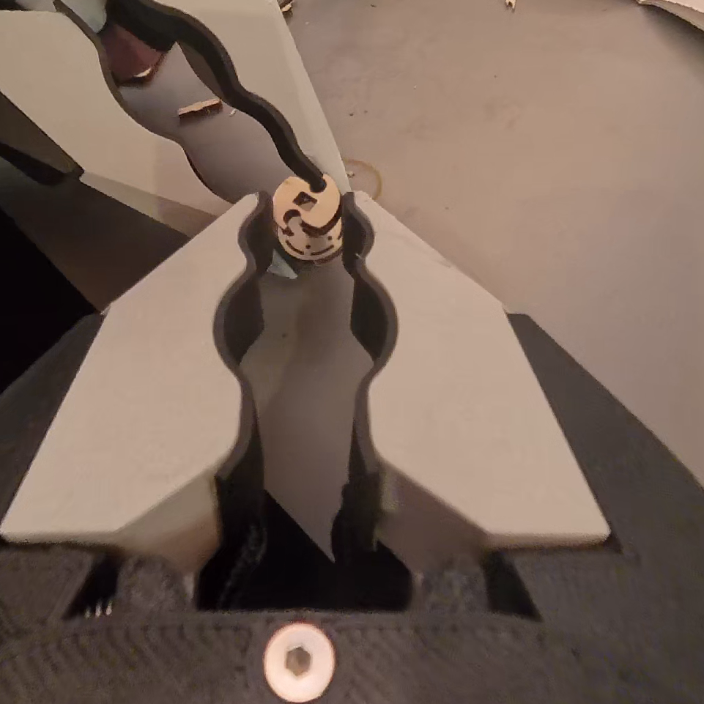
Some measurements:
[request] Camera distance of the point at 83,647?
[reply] 5 centimetres.
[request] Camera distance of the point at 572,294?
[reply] 17 centimetres.
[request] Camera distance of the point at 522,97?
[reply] 20 centimetres.
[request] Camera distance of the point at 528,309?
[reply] 17 centimetres.
